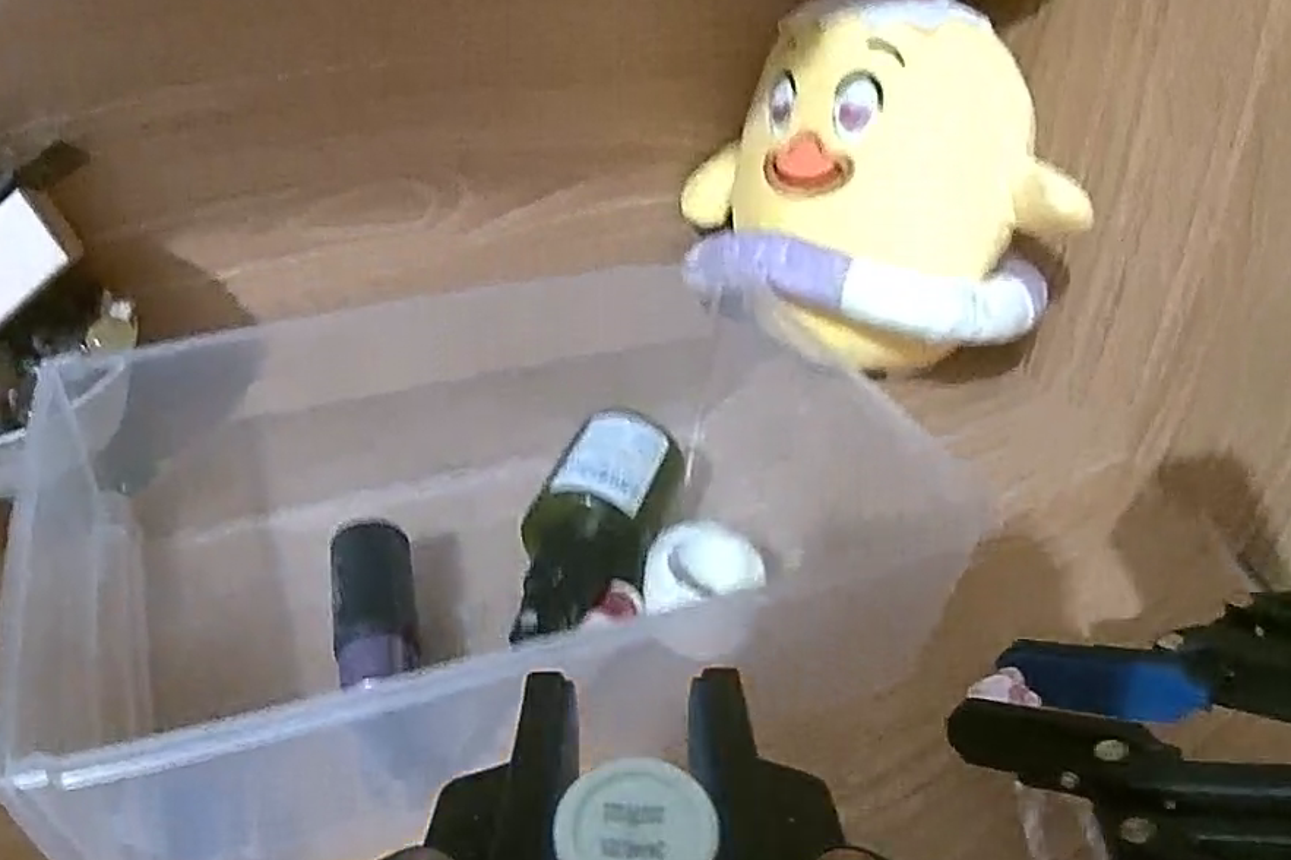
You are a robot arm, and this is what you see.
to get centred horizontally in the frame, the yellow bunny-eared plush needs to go left.
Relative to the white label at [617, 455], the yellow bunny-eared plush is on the right in the image.
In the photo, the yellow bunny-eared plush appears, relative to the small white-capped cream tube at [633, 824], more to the right.
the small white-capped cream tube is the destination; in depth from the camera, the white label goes closer
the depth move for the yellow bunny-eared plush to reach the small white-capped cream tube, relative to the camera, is closer
